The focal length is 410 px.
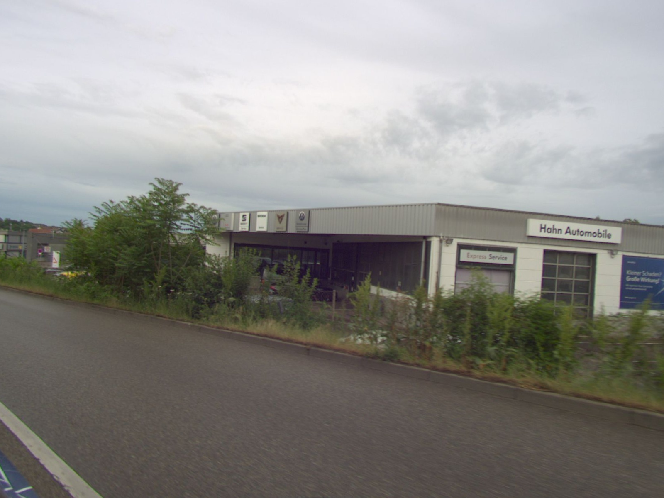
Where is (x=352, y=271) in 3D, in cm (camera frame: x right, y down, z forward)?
(135, 148, 2849)

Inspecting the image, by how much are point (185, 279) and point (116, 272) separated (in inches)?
213

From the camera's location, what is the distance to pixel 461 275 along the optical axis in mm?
18652

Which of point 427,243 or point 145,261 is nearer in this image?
point 145,261

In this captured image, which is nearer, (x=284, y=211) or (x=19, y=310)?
(x=19, y=310)

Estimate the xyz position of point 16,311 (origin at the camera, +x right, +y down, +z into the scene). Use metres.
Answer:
(-8.69, 1.69, 11.11)

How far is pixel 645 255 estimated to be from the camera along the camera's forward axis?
21.1m

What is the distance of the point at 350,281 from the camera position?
29.2 m

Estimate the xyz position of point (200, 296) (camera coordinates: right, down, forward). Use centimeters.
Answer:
(-320, 111, 993)

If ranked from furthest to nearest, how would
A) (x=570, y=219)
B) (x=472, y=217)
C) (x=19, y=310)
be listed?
(x=570, y=219) > (x=472, y=217) > (x=19, y=310)

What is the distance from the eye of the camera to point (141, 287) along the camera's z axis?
37.8ft

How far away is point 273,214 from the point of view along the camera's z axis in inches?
1027

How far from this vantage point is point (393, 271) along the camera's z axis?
21885 millimetres

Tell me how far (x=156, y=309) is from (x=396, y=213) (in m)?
12.2

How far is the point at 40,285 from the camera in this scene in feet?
58.8

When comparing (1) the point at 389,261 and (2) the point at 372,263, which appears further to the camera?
(2) the point at 372,263

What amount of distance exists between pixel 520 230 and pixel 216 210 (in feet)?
46.0

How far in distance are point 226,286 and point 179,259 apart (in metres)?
3.65

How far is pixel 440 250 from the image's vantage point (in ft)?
59.3

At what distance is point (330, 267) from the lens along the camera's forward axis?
33640mm

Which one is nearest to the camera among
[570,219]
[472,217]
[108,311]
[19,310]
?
[108,311]

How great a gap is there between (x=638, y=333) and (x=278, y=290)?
632 centimetres

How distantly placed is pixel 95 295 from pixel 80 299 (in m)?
0.45
